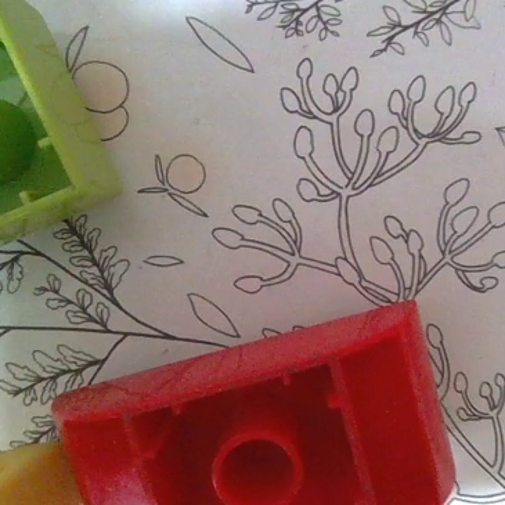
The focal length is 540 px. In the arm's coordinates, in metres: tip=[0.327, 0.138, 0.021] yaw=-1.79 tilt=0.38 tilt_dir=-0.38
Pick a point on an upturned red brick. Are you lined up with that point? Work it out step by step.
Upturned red brick: at (253, 462)
Spot straight below the gripper: (340, 466)
Gap right in the image: about -0.013 m
Gap up in the image: about 0.005 m
Image right, in the arm's axes = (cos(yaw), sin(yaw)) = (cos(-1.79), sin(-1.79)) = (-0.217, -0.976)
Image up, in the arm's axes = (-sin(yaw), cos(yaw)) = (0.976, -0.217)
Move = gap right * image right + gap up * image up = -0.013 * (-0.217, -0.976) + 0.005 * (0.976, -0.217) = (0.008, 0.012) m
Goal = tip + move = (0.327, 0.138) + (0.008, 0.012) = (0.335, 0.150) m
Length of the move = sqrt(0.008^2 + 0.012^2) = 0.014 m
Lined up (within 0.02 m)? 0.014 < 0.02, so yes
